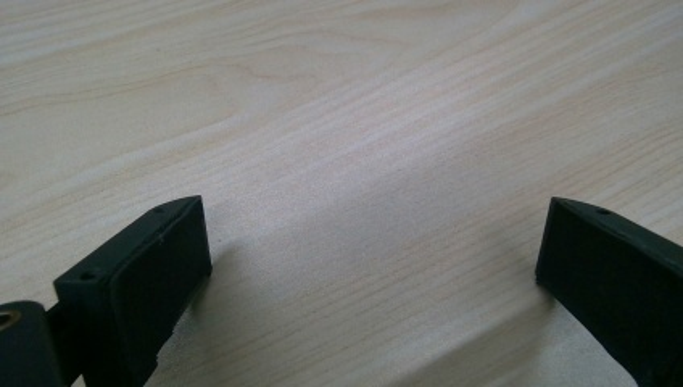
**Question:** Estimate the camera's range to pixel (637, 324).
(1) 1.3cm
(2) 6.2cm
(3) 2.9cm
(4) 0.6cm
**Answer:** 2

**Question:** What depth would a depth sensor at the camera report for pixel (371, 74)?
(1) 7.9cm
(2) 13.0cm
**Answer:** 2

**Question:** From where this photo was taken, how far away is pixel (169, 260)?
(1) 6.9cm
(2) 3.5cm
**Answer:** 1

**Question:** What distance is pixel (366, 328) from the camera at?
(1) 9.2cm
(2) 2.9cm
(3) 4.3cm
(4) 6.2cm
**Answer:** 1

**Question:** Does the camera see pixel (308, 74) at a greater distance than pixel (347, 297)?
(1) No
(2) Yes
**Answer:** 2

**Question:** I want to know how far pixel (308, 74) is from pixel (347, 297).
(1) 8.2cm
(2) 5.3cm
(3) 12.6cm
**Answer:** 1

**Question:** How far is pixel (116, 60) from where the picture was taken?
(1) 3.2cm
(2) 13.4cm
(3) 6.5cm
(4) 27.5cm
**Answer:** 2

